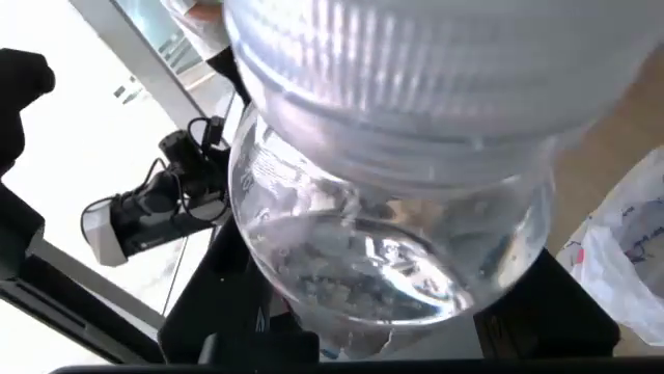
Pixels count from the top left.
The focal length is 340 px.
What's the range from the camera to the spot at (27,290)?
about 32 centimetres
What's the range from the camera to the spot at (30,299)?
about 33 centimetres
